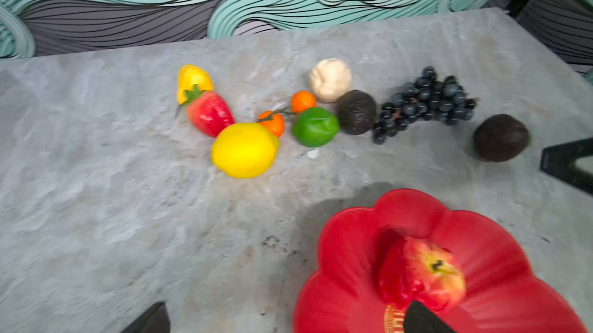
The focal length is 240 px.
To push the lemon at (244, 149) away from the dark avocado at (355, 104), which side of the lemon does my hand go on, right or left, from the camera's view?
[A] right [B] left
[A]
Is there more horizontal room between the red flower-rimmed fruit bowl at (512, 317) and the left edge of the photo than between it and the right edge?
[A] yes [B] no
[A]
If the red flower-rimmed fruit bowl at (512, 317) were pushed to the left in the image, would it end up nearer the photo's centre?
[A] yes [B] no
[A]
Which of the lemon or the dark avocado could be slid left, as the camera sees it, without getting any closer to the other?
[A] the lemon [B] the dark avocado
[A]
